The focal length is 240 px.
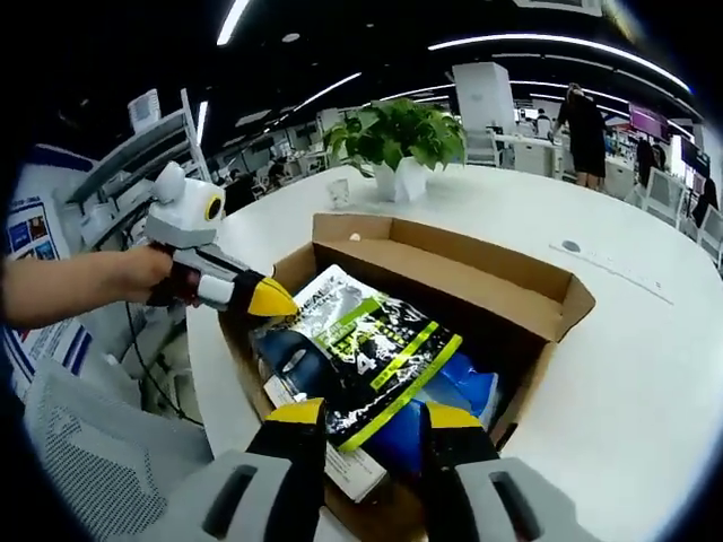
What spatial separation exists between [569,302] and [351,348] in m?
0.202

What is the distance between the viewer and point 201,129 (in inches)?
128.33

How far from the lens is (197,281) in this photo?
16.6cm

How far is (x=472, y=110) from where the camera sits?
3.641 meters

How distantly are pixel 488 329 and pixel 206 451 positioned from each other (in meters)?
0.327

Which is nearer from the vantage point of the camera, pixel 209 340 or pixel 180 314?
pixel 209 340

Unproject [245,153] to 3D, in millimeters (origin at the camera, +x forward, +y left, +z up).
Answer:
(4854, 3296, 3608)

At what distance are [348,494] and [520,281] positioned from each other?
285 mm

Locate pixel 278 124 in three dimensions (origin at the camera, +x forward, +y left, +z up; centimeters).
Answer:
(492.0, 250.4, 446.4)

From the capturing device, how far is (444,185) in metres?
0.705

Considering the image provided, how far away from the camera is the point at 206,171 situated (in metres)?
1.400

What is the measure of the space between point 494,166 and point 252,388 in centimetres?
329.7

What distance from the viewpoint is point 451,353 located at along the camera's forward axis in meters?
0.153

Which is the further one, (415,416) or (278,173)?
(278,173)

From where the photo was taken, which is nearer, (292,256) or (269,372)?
(269,372)

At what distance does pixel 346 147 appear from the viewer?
1.746 ft

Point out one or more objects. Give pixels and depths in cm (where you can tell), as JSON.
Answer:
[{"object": "white table", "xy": [633, 373]}, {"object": "open cardboard shoe box", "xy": [453, 265], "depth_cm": 29.4}]

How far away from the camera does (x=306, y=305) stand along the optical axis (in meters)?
0.224
